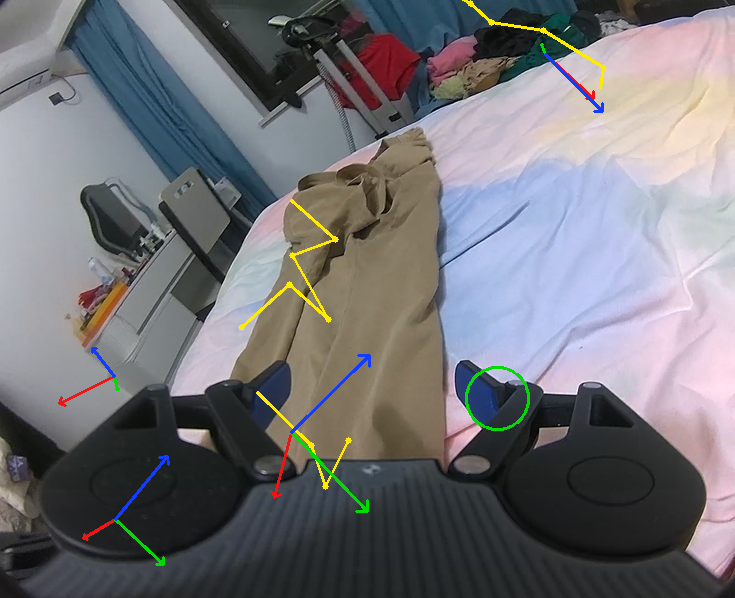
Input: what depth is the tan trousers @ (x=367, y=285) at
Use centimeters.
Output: 33.1cm
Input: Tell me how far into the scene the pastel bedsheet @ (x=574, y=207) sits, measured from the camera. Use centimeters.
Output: 25.7cm
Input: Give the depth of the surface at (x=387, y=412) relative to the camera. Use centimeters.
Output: 22.1cm
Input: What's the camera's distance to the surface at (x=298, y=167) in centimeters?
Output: 183.0cm
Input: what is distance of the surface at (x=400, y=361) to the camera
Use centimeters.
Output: 24.4cm
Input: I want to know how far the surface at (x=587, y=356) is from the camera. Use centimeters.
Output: 17.4cm
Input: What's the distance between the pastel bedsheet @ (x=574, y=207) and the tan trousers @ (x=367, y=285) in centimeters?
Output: 20.8cm
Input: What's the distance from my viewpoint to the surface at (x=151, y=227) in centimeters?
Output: 148.8cm
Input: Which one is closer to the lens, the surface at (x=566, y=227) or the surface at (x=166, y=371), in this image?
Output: the surface at (x=566, y=227)
